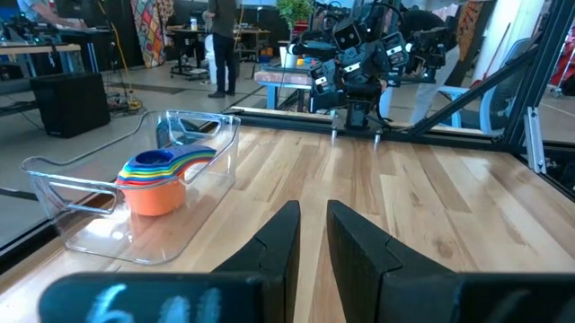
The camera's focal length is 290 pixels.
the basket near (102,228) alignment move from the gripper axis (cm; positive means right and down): [-25.5, 15.2]
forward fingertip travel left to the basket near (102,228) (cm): 22.8
